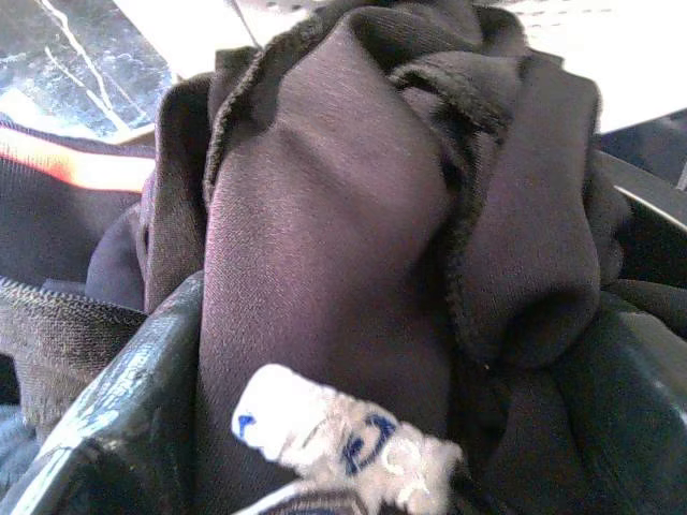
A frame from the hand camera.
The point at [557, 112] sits 8 cm from the camera.
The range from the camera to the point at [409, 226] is 7 cm.
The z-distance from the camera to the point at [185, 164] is 9 cm.
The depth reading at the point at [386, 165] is 7 cm.
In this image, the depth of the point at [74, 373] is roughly 9 cm.
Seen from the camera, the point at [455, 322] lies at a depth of 7 cm.
